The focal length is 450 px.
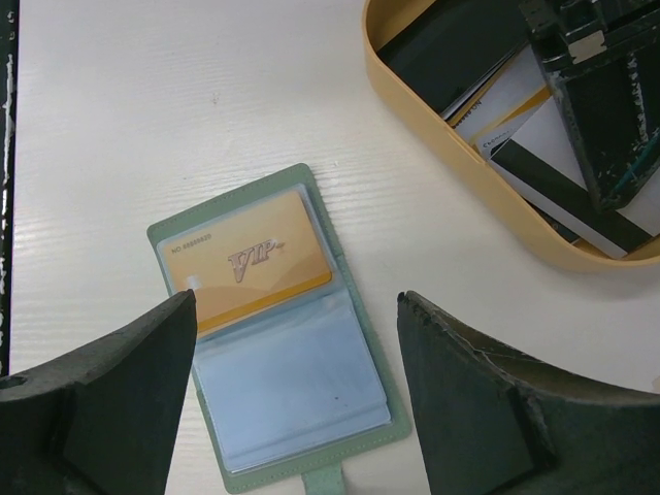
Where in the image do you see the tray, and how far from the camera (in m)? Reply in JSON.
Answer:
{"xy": [468, 177], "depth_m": 0.234}

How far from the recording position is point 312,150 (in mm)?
265

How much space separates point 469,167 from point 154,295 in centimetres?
19.0

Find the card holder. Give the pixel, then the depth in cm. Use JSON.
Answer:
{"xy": [283, 356], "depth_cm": 23.8}

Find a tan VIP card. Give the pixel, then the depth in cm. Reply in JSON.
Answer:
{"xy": [246, 263], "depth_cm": 24.6}

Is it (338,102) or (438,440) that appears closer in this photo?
(438,440)

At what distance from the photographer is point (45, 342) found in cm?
26.2

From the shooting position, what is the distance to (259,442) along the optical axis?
9.17 inches

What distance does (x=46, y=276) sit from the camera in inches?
10.60

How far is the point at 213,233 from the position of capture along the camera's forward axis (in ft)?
0.822

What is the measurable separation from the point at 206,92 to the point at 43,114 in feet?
0.382

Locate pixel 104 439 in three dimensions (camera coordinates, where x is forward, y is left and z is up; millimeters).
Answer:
(77, 40, -34)

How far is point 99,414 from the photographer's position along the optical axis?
7.5 centimetres

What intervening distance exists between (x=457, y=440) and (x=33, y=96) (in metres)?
0.336

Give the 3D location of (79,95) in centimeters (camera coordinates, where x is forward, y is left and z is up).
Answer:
(28.8, 16.8, 10.3)

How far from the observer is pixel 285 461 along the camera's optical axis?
23.2 cm

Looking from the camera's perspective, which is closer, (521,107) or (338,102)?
(521,107)

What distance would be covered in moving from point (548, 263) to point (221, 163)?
0.631 ft

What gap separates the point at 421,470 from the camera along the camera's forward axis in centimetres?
23.0

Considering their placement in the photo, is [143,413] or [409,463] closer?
[143,413]
